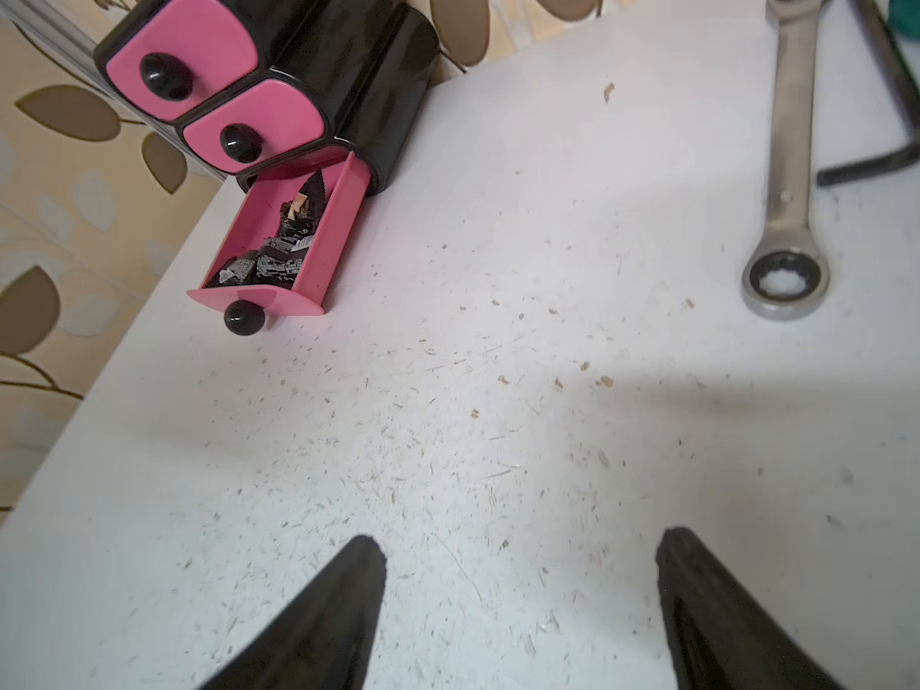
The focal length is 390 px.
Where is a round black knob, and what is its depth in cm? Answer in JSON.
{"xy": [168, 77], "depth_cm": 29.5}
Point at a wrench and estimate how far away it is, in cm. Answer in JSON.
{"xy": [786, 276], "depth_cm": 18.3}
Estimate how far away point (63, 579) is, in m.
0.345
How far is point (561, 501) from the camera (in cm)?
18.5
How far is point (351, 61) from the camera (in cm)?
34.3
